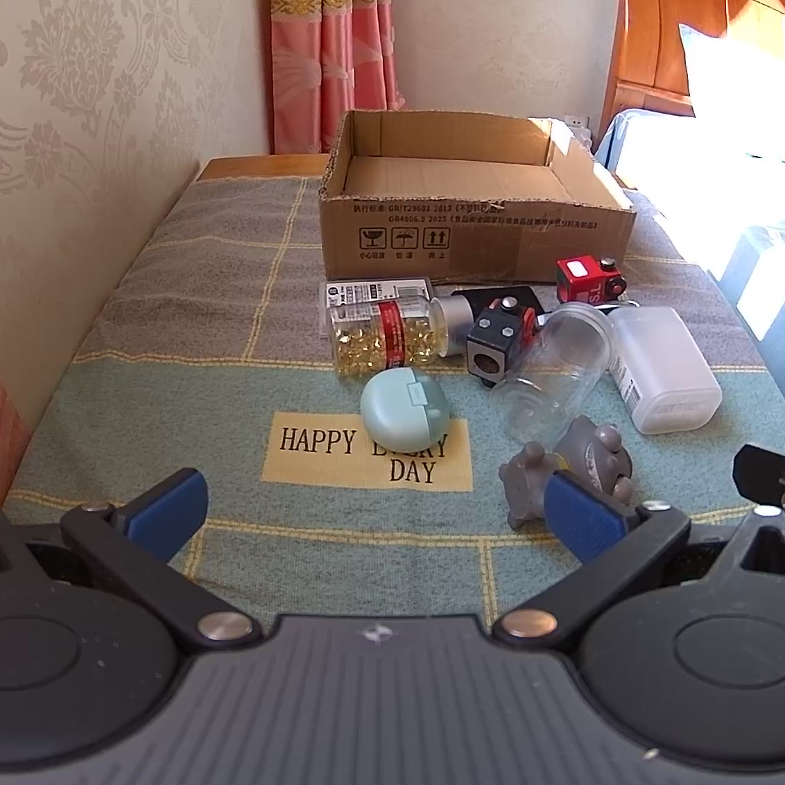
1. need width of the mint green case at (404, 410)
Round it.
roughly 5 cm
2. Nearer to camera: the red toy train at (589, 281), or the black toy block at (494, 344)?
the black toy block
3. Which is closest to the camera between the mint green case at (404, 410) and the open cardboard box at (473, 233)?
the mint green case
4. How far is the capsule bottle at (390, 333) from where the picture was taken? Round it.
roughly 32 cm
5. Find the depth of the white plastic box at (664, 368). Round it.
roughly 30 cm
